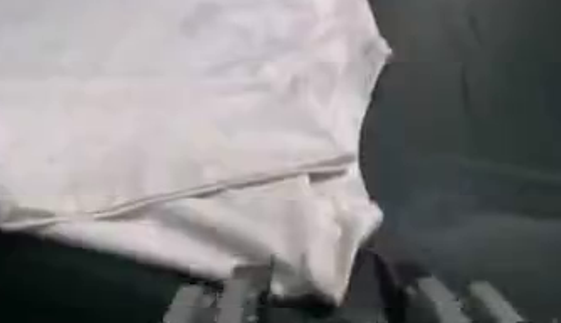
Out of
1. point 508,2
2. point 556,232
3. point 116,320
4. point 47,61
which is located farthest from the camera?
point 508,2

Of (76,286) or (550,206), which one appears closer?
(76,286)

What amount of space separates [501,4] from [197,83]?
30.8 cm

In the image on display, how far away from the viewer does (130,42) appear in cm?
37.9

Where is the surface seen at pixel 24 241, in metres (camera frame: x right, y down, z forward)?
(-0.121, 0.037, 0.264)

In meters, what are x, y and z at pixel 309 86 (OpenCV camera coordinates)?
(0.020, -0.050, 0.363)

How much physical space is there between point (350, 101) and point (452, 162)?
77mm

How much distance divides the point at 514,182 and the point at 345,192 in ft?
0.36

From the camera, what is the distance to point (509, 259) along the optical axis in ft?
0.92

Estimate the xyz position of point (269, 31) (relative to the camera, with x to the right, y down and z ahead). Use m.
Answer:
(-0.008, -0.098, 0.410)

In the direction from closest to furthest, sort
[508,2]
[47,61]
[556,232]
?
[556,232]
[47,61]
[508,2]

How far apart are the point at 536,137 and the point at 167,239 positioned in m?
0.25

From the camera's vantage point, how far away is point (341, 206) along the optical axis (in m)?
0.28

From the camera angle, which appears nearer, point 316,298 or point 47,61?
point 316,298

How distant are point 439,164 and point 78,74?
0.757 feet

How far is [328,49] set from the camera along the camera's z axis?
39.9 cm

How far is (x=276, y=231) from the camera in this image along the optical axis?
0.27m

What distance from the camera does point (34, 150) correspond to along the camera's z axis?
0.29m

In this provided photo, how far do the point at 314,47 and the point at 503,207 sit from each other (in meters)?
0.17

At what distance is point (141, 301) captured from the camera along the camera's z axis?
24.8 cm

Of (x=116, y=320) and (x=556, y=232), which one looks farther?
(x=556, y=232)

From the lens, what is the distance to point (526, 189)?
322mm

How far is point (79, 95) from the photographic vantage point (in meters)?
0.33
